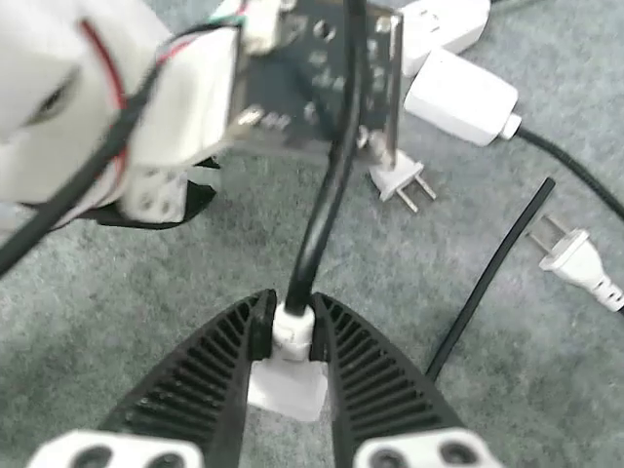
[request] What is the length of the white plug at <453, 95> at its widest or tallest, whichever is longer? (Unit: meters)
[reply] 0.058
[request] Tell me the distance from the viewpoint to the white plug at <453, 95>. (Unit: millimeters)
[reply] 218
